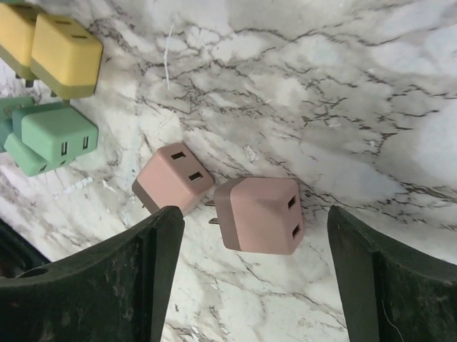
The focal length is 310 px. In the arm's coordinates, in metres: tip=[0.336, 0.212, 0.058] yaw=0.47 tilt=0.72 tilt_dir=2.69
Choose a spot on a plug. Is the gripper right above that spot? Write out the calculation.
Plug: pixel (172, 182)
Where the gripper would land: (274, 197)
Offset right in the image ≈ -0.071 m
Offset up in the image ≈ -0.003 m
Image right, in the arm's axes = (cos(yaw), sin(yaw)) = (cos(0.47), sin(0.47)) = (0.892, 0.453)
Image up, in the arm's axes = (-sin(yaw), cos(yaw)) = (-0.453, 0.892)
Move = offset right × image right + offset up × image up = -0.071 × (0.892, 0.453) + (-0.003) × (-0.453, 0.892) = (-0.062, -0.035) m
Target = tip + move = (0.336, 0.212) + (-0.062, -0.035) = (0.274, 0.177) m
Distance to move = √((-0.062)² + (-0.035)²) = 0.071 m
Lined up (within 0.02 m)? 0.071 ≥ 0.02, so no
